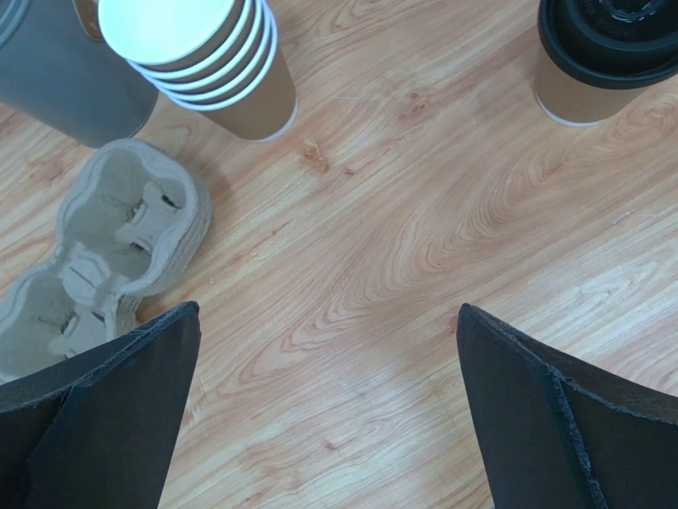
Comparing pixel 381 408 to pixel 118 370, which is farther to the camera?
pixel 381 408

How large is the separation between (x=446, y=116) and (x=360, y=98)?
7.1cm

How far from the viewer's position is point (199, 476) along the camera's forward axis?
1.166ft

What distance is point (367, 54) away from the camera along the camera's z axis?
0.376 metres

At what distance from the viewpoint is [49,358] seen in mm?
364

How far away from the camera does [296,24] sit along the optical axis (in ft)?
1.293

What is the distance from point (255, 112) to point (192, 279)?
0.149 meters

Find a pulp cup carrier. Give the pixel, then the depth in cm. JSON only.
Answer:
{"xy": [99, 260], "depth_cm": 32.8}

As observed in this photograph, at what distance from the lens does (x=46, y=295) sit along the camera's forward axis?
13.74 inches

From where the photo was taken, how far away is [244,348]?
363 mm

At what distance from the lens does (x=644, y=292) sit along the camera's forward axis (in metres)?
0.308

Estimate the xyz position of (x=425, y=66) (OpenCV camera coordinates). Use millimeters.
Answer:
(68, -149, 364)

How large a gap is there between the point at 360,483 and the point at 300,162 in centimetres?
24.9

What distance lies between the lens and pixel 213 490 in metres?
0.351

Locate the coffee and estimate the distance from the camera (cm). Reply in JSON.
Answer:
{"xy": [627, 48], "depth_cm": 23.1}

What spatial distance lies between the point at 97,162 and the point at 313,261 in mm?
179

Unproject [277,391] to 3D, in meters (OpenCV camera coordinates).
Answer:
(-0.047, 0.105, 0.352)

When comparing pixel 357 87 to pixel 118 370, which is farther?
pixel 357 87

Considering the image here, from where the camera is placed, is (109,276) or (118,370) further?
(109,276)
